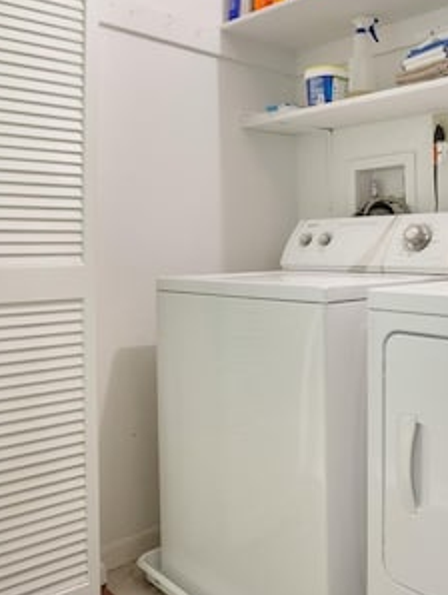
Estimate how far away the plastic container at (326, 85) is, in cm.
218.2
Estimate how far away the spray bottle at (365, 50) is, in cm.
213.5
